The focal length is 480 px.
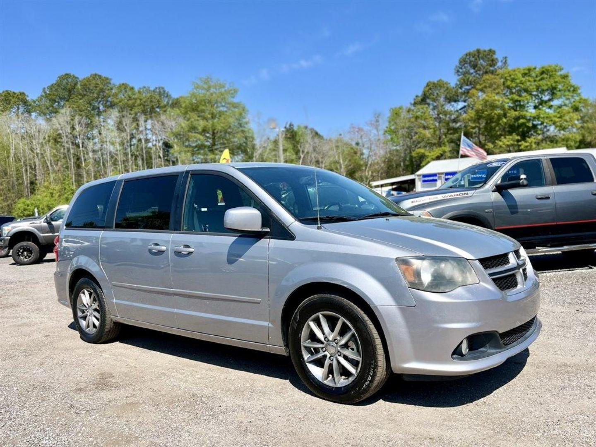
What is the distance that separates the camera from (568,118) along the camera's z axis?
156 feet

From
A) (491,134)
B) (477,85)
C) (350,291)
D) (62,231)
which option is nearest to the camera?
(350,291)

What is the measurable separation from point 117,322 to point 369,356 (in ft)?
10.6

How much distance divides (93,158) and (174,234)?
72567mm

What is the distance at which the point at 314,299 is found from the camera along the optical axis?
3.47 metres

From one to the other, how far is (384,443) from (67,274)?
433cm

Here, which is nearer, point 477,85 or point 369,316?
point 369,316

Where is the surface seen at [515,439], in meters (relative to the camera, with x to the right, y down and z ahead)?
(1.29, 1.28, 2.84)

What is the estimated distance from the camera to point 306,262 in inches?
139

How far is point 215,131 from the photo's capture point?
5625 cm

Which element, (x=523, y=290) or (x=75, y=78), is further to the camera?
(x=75, y=78)

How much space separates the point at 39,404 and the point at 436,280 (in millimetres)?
3161

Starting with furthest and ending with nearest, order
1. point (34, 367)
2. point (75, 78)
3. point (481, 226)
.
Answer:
1. point (75, 78)
2. point (481, 226)
3. point (34, 367)

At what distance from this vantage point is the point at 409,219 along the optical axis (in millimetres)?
4098

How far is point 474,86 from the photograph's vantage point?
68.1 m

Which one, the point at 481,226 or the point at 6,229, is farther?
the point at 6,229

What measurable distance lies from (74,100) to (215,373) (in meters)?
81.9

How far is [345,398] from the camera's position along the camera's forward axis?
3395 mm

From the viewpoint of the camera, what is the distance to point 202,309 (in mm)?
4176

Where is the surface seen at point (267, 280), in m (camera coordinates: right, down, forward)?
(-0.24, 0.44, 3.73)

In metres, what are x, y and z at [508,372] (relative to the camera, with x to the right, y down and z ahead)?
(1.72, 1.21, 3.91)

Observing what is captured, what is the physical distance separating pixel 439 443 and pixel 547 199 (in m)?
6.23

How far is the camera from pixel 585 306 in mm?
5938
